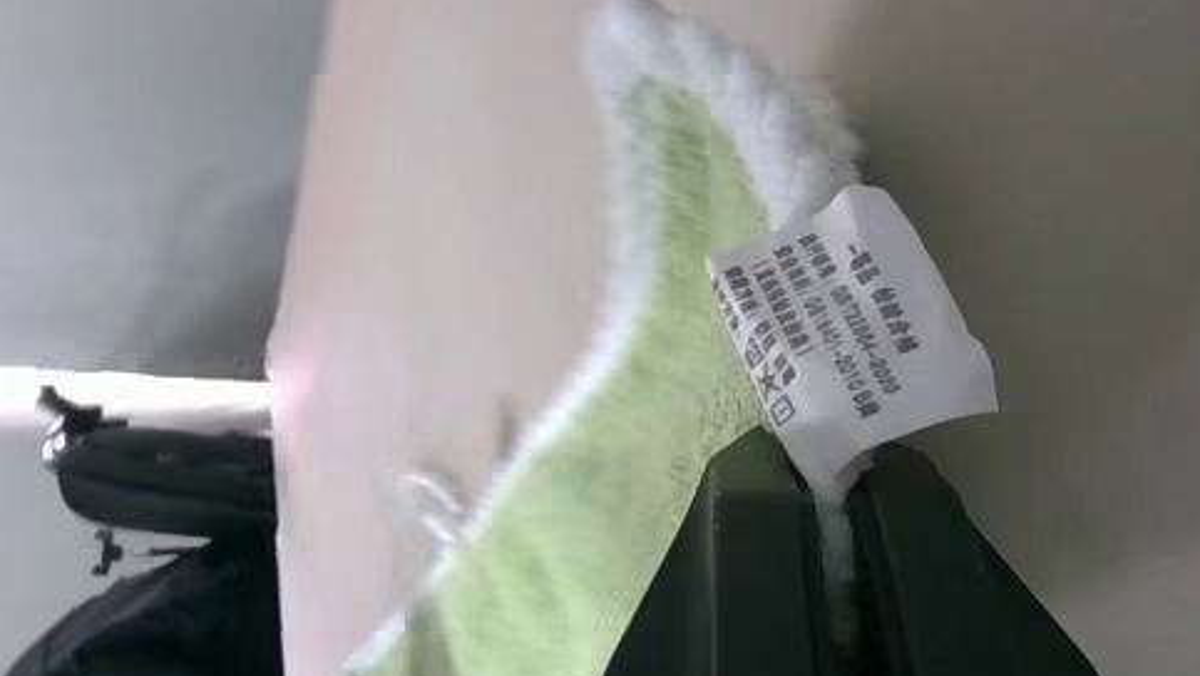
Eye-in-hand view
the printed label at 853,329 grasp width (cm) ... 1.8
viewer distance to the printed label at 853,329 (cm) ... 8.3
